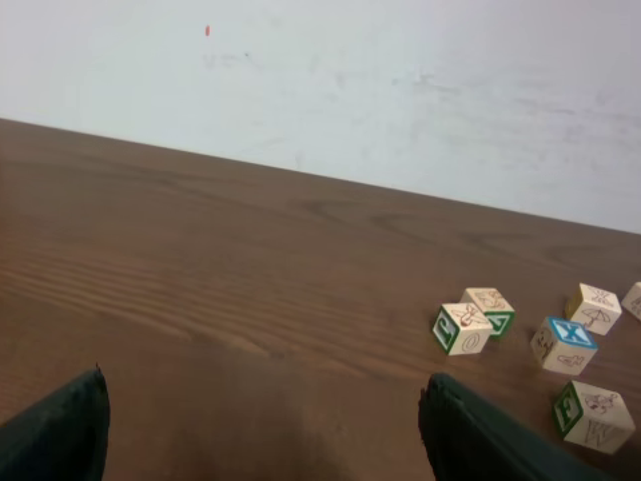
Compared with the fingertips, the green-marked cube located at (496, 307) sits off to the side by 7.4 in to the right.
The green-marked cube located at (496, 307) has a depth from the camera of 13.9 in.
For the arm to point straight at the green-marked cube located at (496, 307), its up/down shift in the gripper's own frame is 5.2 in down.
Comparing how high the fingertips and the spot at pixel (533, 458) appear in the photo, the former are higher.
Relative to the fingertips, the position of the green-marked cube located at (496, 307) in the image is higher.
